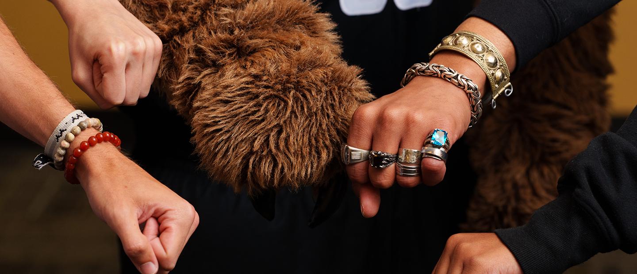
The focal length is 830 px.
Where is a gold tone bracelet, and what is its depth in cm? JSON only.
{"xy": [481, 58], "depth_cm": 70.1}
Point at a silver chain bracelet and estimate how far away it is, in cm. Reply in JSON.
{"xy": [451, 79], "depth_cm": 68.6}
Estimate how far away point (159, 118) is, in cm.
81.9
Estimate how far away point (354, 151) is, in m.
0.658
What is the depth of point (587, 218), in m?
0.646
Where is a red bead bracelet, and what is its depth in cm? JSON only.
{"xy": [85, 148], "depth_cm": 64.7}
